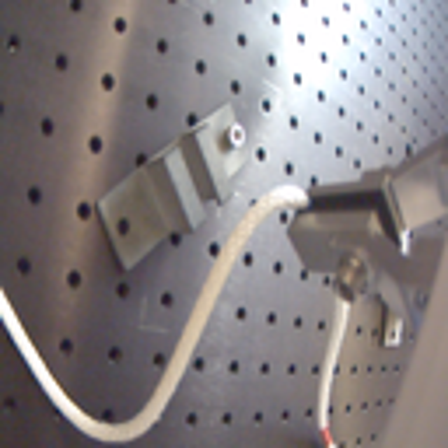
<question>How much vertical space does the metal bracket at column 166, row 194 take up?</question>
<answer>2.8 cm.</answer>
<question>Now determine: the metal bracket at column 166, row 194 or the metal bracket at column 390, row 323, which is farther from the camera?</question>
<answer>The metal bracket at column 390, row 323.</answer>
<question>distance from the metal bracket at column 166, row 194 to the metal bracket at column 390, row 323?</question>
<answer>23.0 cm.</answer>
